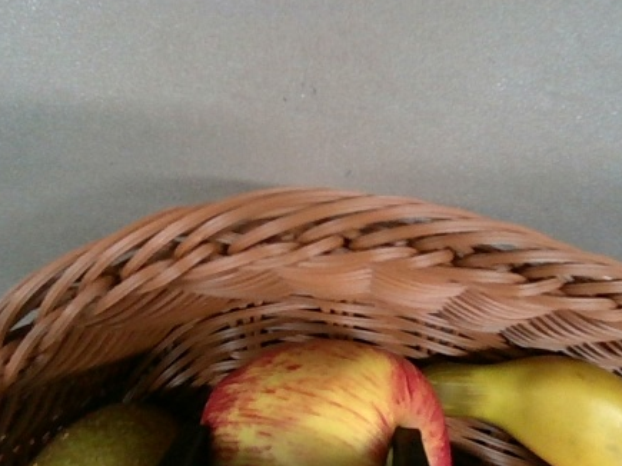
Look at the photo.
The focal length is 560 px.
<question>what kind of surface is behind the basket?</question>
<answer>plain grey surface</answer>
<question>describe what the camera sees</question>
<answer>A brown wicker basket on a grey surface holds a red and yellow apple, a yellow fruit on the right and a dark green fruit on the left.</answer>
<question>Give me the depth of the point at (445, 242). A rough figure will do.</question>
<answer>Approximately 0.13 metres.</answer>
<question>What's the camera depth reading for the yellow-green fruit at (102, 453)? A rough figure will do.</question>
<answer>I'd estimate 0.15 metres.</answer>
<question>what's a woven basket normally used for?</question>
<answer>holding or carrying things</answer>
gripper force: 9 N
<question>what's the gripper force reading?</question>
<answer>9 N</answer>
